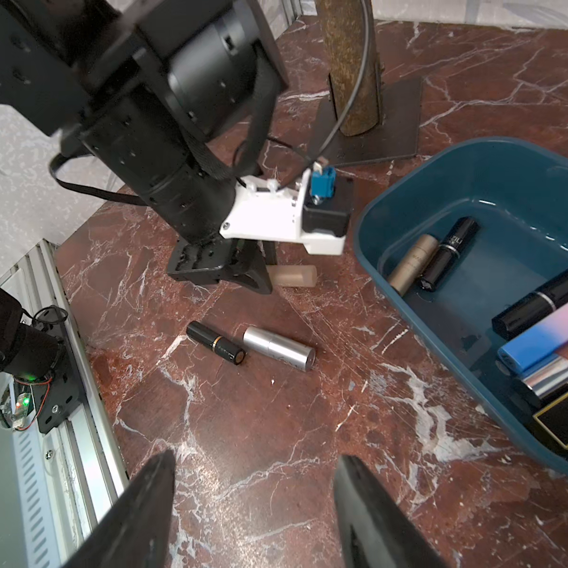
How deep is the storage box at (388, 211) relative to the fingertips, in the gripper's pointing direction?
The storage box at (388, 211): 24.8 centimeters.

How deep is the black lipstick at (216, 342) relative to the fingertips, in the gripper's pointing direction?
The black lipstick at (216, 342): 22.9 centimeters.

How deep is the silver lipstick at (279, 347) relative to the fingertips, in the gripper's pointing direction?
The silver lipstick at (279, 347): 20.0 centimeters.

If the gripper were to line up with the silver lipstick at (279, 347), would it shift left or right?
Right, I think.

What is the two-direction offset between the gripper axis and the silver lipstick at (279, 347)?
Go 2.6 centimeters right and 10.7 centimeters down.

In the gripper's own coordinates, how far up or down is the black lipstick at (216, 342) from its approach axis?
You'd move 12.4 centimeters down.

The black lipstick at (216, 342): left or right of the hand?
From what I can see, left.

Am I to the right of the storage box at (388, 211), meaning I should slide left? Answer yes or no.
no

